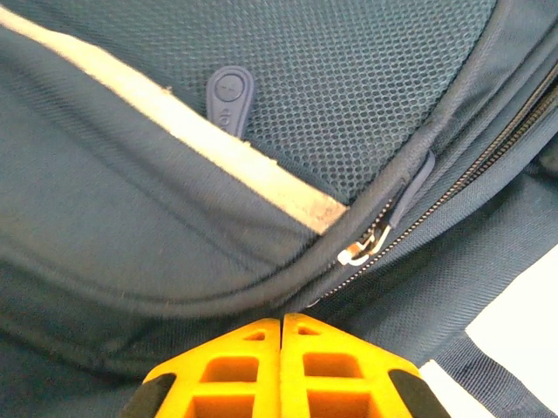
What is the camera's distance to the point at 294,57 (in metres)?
0.095

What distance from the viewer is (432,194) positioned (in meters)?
0.100

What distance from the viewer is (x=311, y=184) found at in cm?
8.8

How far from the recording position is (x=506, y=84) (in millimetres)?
104

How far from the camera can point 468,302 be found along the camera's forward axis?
0.101 meters

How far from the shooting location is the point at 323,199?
8.8cm

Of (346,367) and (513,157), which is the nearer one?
(346,367)

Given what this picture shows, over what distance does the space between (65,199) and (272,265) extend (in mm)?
64

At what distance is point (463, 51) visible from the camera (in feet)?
0.312

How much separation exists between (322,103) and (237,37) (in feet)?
0.102

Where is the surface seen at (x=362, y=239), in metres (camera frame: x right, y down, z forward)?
(0.024, 0.009, 0.092)

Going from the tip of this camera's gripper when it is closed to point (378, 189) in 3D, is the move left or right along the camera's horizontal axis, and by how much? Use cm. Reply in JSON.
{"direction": "right", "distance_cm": 2.6}

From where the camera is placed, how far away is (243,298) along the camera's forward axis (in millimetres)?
95

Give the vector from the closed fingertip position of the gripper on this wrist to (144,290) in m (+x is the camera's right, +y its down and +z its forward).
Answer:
(-0.039, -0.010, 0.006)

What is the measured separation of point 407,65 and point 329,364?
0.081 metres

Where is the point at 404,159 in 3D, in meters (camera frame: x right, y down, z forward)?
(0.034, -0.012, 0.089)

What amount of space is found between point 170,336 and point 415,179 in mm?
89

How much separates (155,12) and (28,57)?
37 millimetres

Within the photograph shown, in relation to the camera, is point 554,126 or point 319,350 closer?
point 319,350

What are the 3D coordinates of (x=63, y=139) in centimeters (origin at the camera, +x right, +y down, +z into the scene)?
(-6.2, -2.0, 9.8)

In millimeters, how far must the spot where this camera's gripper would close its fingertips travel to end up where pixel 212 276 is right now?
24

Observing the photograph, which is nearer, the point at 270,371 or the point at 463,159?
the point at 270,371

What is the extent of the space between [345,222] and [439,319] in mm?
44

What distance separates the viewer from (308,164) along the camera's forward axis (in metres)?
0.090
